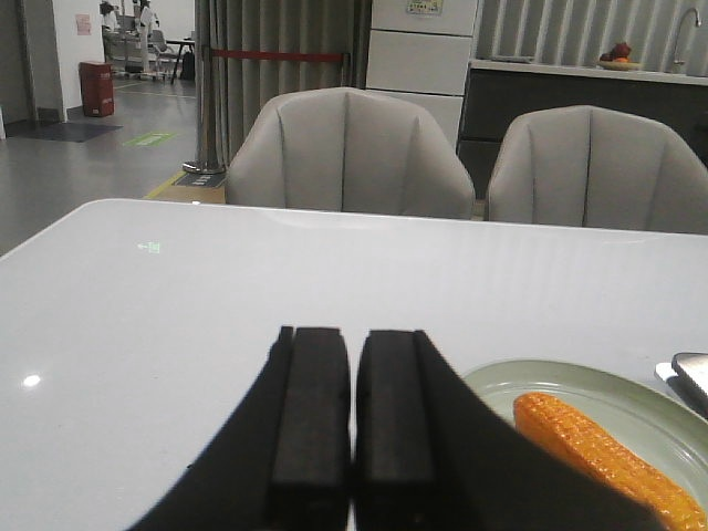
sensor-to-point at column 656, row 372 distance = 0.452 meters
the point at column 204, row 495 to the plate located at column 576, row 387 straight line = 0.429 meters
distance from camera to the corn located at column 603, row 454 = 0.324 meters
